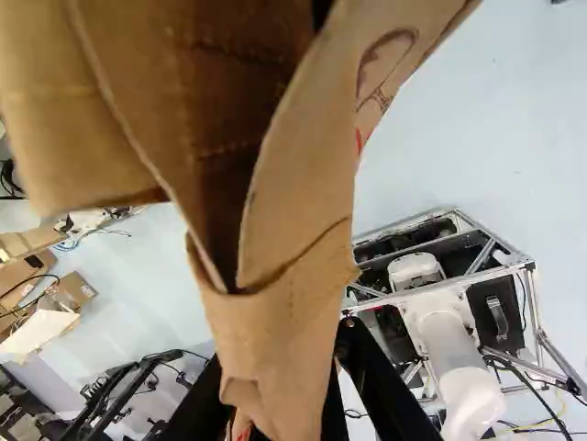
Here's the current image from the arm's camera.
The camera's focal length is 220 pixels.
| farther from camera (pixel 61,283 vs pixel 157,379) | pixel 157,379 |
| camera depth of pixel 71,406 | 277 centimetres |
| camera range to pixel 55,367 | 245 centimetres |
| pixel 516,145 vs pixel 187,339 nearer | pixel 516,145 |
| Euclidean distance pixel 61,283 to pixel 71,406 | 261 centimetres |
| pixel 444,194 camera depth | 106 centimetres |
